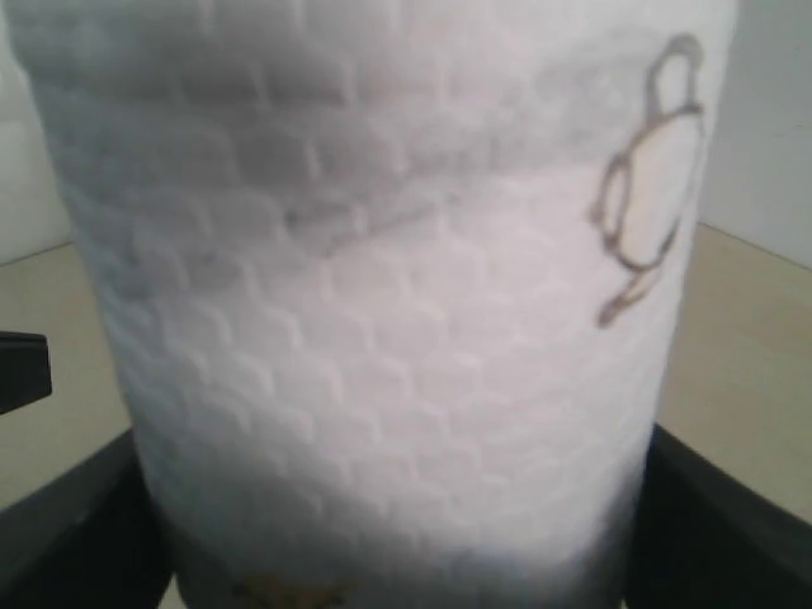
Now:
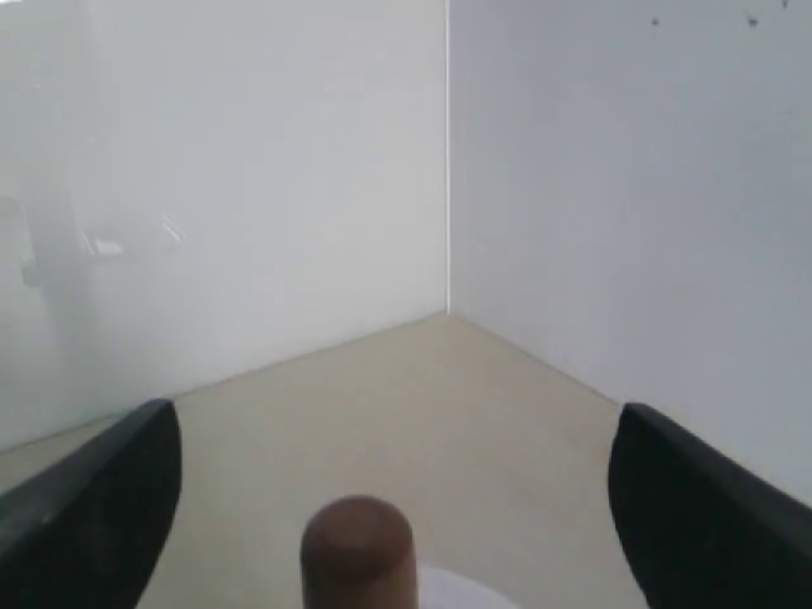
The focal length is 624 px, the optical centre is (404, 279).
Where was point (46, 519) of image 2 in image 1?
on the gripper
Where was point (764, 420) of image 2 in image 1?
[810, 194]
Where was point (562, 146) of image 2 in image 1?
out of view
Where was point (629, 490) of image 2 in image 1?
on the gripper
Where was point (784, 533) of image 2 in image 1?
on the gripper
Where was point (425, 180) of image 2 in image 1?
out of view
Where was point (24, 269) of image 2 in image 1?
out of view
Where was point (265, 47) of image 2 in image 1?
out of view
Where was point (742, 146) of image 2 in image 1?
out of view
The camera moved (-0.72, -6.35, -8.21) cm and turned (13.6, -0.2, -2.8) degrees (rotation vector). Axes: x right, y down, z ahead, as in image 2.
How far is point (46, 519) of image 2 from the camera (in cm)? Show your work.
Same point in image 1: it moves with the camera, so can't triangulate
Depth ≈ 7.5 cm
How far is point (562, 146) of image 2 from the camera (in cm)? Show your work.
Same point in image 1: out of view, so can't triangulate
Depth ≈ 72.3 cm
